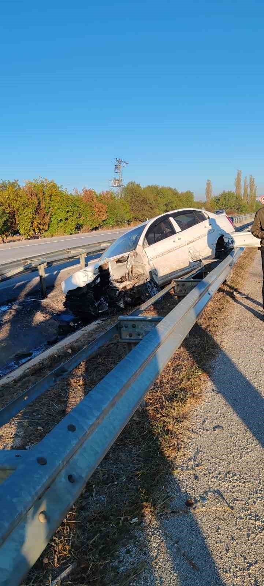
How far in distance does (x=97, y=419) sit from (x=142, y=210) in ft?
173

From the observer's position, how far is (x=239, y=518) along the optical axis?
6.43 feet

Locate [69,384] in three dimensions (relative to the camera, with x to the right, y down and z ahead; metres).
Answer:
(-0.70, 1.02, 4.04)

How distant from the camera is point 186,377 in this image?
144 inches

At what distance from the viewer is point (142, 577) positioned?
1.65m

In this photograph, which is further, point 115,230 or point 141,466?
point 115,230

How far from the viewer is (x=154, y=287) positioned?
25.3ft

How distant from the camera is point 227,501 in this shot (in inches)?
82.1

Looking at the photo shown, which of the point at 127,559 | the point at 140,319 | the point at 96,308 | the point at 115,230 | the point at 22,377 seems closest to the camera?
the point at 127,559

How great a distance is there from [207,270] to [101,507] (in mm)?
6476

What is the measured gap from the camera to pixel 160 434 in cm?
270

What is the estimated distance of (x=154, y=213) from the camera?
5366cm

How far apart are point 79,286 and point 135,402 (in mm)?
5896

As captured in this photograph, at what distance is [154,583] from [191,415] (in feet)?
4.76

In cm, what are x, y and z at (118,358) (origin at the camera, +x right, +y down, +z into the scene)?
(-17, 84, 462)

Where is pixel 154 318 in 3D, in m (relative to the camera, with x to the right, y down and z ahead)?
(0.21, 0.23, 3.29)

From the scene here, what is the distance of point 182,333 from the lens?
123 inches

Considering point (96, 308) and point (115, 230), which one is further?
point (115, 230)

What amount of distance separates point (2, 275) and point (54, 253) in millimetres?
2559

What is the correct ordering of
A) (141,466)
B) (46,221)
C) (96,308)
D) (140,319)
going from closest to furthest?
1. (141,466)
2. (140,319)
3. (96,308)
4. (46,221)

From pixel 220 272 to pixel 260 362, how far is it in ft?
6.89

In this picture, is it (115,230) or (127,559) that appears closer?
(127,559)

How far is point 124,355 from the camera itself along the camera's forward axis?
4.73 m
